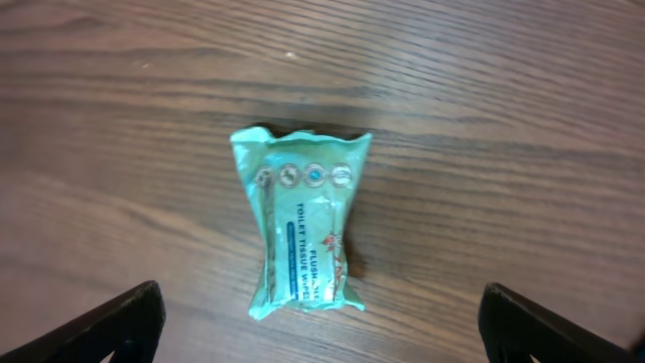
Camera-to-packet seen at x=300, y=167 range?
About 7 inches
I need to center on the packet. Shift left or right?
Left
